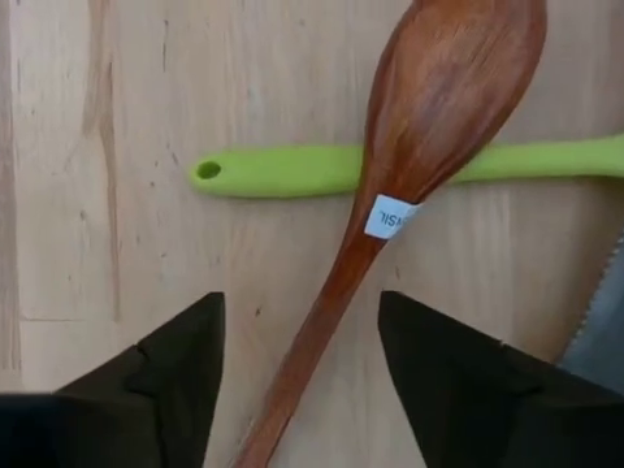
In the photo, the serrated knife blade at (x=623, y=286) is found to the right of the gripper.
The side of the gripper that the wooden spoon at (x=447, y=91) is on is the right.
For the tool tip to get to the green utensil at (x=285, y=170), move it 0 cm to the left, 3 cm up and 4 cm forward.
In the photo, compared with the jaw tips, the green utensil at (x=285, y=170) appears higher.
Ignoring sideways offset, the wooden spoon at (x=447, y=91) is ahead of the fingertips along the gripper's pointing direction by 2 cm.
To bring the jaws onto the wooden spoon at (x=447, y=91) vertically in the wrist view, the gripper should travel 5 cm up.
